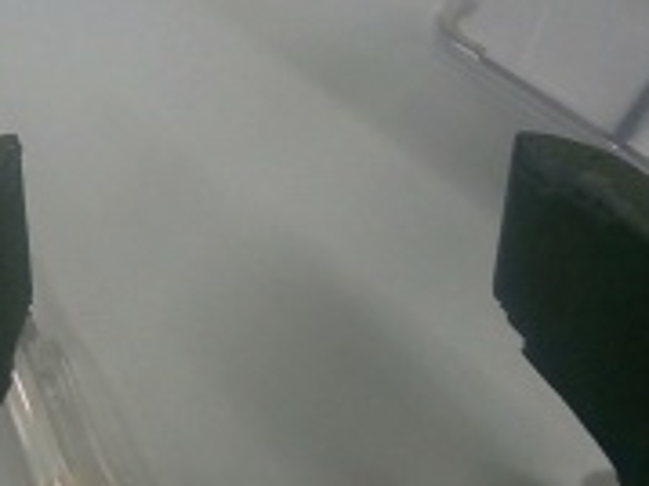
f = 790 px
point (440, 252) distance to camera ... 0.144m.
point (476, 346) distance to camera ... 0.137m.
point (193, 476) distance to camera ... 0.125m.
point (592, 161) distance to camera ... 0.096m.
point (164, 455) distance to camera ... 0.126m.
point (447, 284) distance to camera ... 0.142m.
